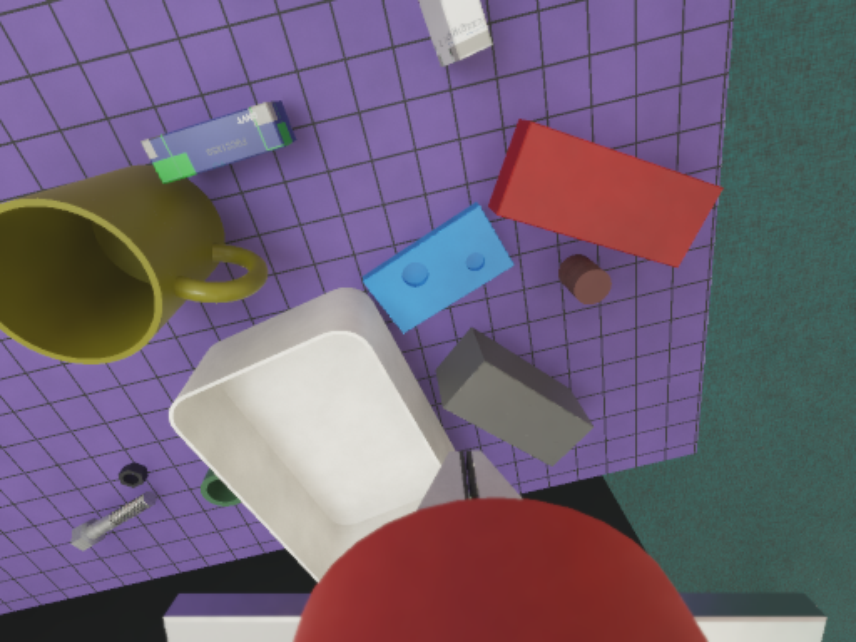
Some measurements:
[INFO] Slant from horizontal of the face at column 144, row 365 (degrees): 0
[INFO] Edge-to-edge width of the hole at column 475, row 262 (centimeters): 1.2
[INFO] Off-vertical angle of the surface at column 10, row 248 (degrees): 0
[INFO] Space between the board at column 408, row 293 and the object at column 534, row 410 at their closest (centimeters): 2.7
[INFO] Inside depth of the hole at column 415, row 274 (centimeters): 0.6
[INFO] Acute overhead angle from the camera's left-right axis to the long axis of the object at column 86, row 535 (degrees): 31
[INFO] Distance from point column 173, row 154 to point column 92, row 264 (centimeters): 8.9
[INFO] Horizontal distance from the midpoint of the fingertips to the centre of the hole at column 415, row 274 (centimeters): 0.6
